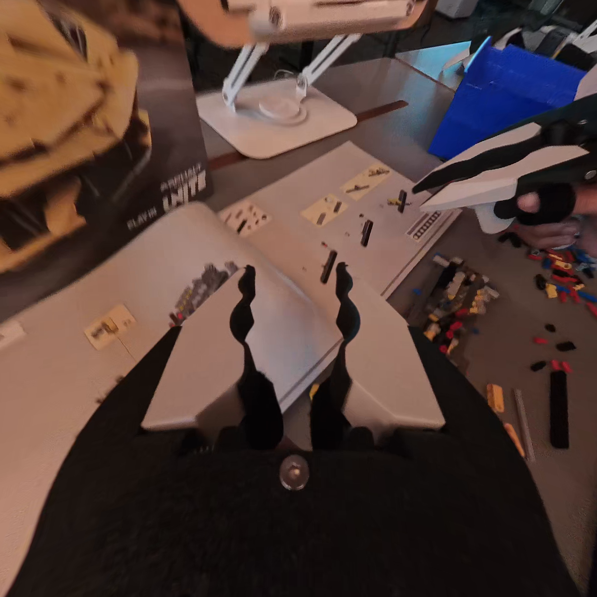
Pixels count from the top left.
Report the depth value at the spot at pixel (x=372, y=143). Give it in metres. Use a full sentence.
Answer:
In camera coordinates, the spot at pixel (x=372, y=143) has a depth of 0.393 metres.
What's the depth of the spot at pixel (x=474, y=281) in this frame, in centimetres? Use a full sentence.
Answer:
The spot at pixel (x=474, y=281) appears at a camera distance of 24.5 centimetres.
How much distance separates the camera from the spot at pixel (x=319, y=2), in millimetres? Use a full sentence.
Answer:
The camera is separated from the spot at pixel (x=319, y=2) by 237 millimetres.
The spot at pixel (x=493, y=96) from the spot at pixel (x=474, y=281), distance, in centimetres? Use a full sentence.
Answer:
The spot at pixel (x=493, y=96) and the spot at pixel (x=474, y=281) are 25.9 centimetres apart.
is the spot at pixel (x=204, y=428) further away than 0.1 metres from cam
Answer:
no
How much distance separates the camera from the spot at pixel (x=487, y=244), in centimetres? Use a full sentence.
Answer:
The range from the camera to the spot at pixel (x=487, y=244) is 31.5 centimetres.
